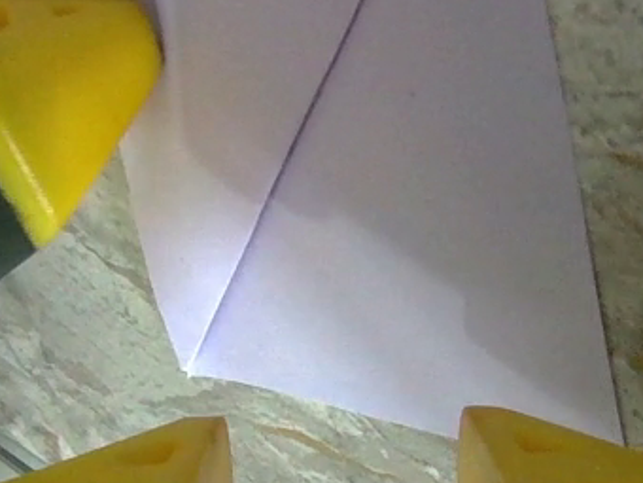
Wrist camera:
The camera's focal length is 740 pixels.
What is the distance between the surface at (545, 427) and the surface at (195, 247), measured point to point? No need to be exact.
approx. 9 cm
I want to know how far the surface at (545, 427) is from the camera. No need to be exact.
approx. 9 cm
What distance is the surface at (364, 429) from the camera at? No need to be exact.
approx. 14 cm
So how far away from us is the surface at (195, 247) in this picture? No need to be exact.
approx. 15 cm
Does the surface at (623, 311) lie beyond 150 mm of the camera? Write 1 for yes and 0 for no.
0
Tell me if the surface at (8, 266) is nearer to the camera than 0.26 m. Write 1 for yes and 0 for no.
1
